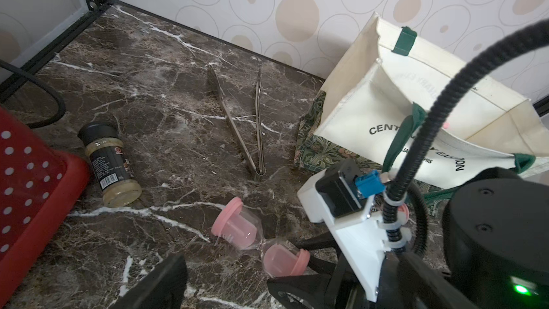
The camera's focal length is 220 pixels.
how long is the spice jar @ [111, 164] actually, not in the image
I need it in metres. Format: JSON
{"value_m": 0.113}

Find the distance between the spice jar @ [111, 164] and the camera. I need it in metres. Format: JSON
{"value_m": 0.272}

